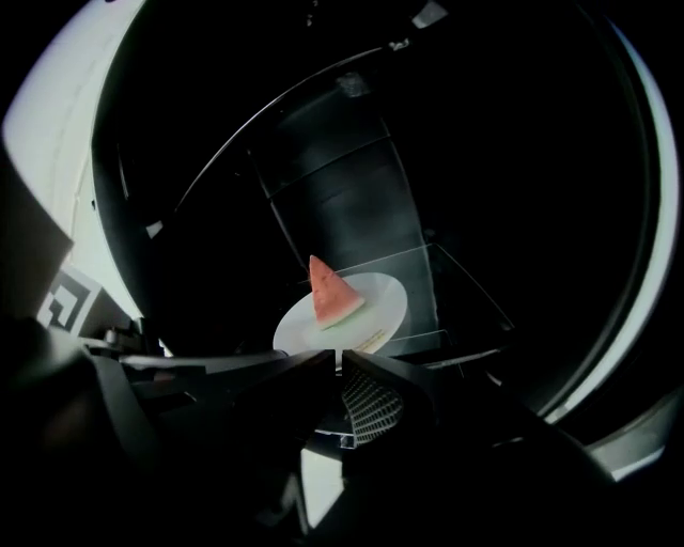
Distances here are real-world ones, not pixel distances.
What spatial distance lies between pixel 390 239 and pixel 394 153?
168 mm

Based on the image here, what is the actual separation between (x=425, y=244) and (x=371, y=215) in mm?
127

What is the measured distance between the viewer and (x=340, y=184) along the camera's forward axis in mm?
295

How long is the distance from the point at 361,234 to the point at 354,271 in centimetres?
8.3

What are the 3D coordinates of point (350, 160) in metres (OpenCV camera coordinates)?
(0.016, -0.212, 0.271)

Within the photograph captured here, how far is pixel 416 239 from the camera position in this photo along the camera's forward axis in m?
0.31

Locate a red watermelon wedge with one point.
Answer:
(331, 293)

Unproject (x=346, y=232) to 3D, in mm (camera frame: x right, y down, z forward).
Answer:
(11, -84, 333)

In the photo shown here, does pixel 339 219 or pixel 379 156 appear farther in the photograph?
pixel 339 219

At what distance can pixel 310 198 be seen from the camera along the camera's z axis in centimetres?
31.7

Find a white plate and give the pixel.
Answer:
(384, 301)

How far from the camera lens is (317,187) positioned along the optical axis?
30.5 cm

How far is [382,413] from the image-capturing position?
6.9cm

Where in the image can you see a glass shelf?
[462,285]

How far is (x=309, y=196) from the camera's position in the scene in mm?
316

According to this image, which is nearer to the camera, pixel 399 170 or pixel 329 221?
pixel 399 170

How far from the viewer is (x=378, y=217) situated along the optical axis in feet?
1.01

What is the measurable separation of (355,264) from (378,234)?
0.274 ft

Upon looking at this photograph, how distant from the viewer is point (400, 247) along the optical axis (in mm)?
323

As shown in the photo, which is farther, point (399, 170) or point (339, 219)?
point (339, 219)
